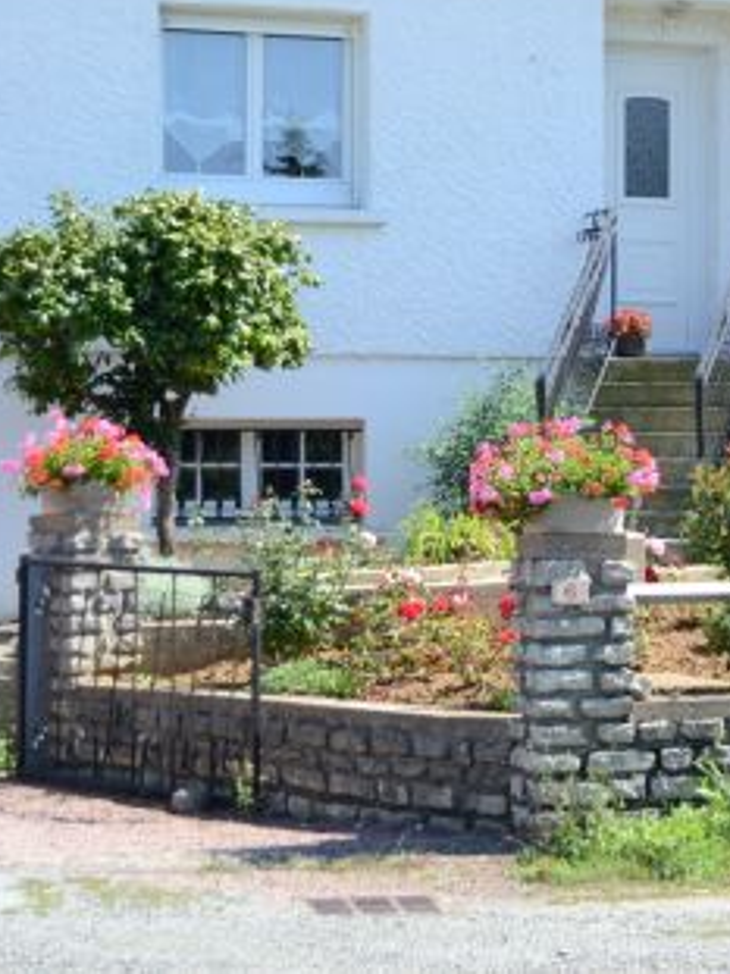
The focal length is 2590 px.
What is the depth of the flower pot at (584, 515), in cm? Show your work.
Endpoints: (536, 516), (625, 518)
Physical size: about 37.8 cm
Size in pixels = sqrt((625 - 536)^2 + (518 - 516)^2) = 89 px
Distance from the camera = focal length * physical size / size in pixels = 2590 * 37.8 / 89 = 1100.0 cm
